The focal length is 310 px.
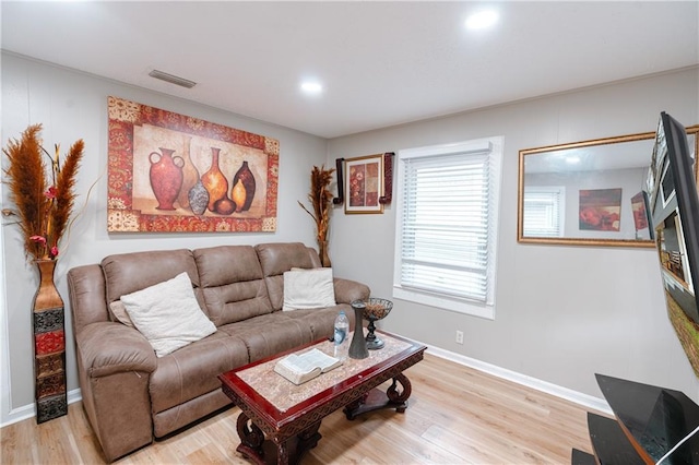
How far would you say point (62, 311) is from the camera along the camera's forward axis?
2.11m

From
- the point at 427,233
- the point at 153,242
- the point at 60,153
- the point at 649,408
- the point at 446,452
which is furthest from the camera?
the point at 427,233

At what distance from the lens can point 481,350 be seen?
2.90 meters

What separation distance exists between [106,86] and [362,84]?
6.51 ft

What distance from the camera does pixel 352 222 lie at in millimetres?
3922

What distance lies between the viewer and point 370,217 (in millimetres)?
3740

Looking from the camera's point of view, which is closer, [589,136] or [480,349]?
[589,136]

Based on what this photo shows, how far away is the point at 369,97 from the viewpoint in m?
2.69

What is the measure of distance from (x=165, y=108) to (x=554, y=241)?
11.4 feet

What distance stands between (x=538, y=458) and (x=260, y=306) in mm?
2396

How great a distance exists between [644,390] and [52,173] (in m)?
3.51

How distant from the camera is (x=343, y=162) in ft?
13.0

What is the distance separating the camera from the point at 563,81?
2258 millimetres

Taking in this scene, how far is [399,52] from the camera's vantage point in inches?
76.6

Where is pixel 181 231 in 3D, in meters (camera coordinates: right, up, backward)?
(-1.56, 0.01, -2.88)

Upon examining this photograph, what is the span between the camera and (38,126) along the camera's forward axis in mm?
2072

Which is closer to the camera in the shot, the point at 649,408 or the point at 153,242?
the point at 649,408

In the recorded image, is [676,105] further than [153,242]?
No

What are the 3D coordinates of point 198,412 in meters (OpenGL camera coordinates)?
(-0.97, -1.16, -2.00)

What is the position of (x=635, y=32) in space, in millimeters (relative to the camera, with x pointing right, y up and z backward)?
(1533, 1076, -1664)

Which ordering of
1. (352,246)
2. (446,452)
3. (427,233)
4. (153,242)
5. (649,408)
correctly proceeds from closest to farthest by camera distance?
(649,408)
(446,452)
(153,242)
(427,233)
(352,246)

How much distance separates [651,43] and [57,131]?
3843mm

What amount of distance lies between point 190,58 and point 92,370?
6.43 ft
